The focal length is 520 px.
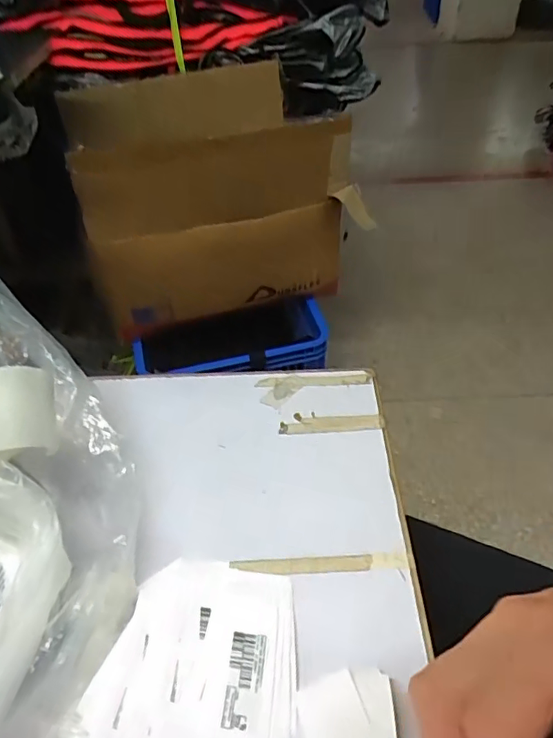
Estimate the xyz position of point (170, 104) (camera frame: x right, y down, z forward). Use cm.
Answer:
(-23.4, -58.4, 115.8)

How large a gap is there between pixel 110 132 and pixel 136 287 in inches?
15.85

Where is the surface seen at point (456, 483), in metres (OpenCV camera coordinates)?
(0.418, 0.265, 1.217)

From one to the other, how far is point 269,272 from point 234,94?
0.417 m

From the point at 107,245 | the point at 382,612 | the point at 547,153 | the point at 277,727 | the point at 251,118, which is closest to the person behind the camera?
the point at 277,727

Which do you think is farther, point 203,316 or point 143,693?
point 203,316

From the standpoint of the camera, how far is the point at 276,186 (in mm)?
1060

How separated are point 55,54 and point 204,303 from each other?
70.9 cm

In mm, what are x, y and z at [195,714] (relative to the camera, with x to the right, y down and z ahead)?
(-39, 168, 255)

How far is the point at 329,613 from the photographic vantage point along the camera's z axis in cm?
29.4

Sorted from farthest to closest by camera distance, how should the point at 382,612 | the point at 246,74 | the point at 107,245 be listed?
the point at 246,74 > the point at 107,245 > the point at 382,612

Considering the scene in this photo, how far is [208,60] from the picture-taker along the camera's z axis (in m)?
1.180

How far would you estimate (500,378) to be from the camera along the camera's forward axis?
1418 millimetres

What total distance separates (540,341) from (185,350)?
41.46 inches

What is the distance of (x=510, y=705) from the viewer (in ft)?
0.575

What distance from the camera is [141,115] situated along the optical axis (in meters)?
1.135

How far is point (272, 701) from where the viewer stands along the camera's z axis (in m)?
0.259

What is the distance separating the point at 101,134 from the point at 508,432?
1194 mm

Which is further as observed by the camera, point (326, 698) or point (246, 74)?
point (246, 74)

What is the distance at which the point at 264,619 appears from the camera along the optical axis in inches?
11.27

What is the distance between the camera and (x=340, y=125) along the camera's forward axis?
36.41 inches

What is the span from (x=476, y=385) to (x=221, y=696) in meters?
1.273

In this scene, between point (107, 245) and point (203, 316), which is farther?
point (203, 316)
